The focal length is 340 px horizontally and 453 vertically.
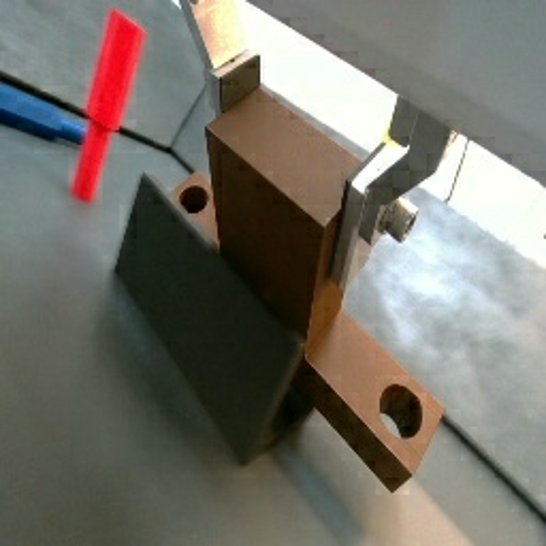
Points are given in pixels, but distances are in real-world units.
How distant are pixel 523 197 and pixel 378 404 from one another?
41.6 centimetres

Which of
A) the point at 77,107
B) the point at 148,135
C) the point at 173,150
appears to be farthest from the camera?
the point at 173,150

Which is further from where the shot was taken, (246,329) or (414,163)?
(246,329)

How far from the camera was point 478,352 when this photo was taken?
32.7 centimetres

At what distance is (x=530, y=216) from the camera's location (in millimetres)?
425

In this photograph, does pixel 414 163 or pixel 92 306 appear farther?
pixel 92 306

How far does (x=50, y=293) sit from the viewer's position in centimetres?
15.5

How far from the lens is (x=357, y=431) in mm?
155

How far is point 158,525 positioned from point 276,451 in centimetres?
6.7

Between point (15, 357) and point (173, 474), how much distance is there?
0.07m

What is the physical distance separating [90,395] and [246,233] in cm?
7.7

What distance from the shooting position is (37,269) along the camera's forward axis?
0.532ft

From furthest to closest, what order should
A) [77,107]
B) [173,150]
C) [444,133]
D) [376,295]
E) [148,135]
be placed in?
[173,150]
[148,135]
[77,107]
[376,295]
[444,133]

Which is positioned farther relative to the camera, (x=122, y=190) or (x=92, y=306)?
(x=122, y=190)

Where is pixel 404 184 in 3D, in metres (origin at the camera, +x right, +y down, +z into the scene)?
(0.039, -0.019, 0.094)

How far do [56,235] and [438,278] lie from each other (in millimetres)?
362

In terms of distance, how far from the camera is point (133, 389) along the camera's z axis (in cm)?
14.0

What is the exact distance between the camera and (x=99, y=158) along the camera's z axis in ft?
0.79

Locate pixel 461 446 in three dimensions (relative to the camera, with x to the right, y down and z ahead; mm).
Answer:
(169, 111, 286)

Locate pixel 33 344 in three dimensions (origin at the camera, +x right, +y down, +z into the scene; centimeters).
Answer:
(-9.1, 2.0, 12.9)

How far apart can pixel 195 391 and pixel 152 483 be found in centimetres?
4.7

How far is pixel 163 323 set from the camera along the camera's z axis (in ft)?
0.57

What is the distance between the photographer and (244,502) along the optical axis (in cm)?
12.8
